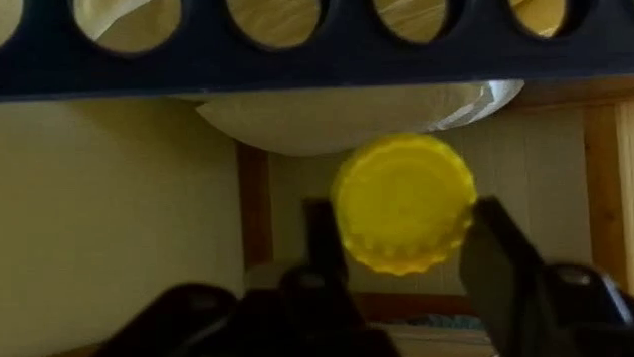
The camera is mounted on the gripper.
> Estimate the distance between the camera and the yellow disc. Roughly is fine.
17 cm
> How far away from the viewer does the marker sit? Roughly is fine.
marker not visible
